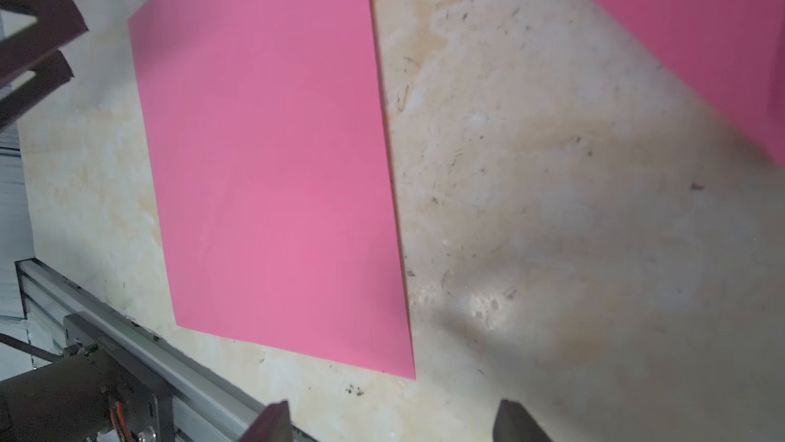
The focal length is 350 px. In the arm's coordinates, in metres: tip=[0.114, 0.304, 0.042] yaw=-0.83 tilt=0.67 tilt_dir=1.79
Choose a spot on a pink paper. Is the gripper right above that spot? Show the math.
Pink paper: pixel (252, 38)
Where the gripper would land: (447, 357)
Error right in the picture ≈ -0.096 m
Error up in the picture ≈ 0.111 m
Picture right, in the arm's axes = (cos(yaw), sin(yaw)) = (cos(-0.83), sin(-0.83)) = (0.675, -0.738)
Picture up, in the arm's axes = (-sin(yaw), cos(yaw)) = (0.738, 0.675)
Move = error right × picture right + error up × picture up = -0.096 × (0.675, -0.738) + 0.111 × (0.738, 0.675) = (0.017, 0.146) m
New position = tip + move = (0.114, 0.304) + (0.017, 0.146) = (0.131, 0.450) m
Length of the move = √(0.017² + 0.146²) = 0.147 m
Lined up (within 0.02 m)? 0.147 ≥ 0.02, so no
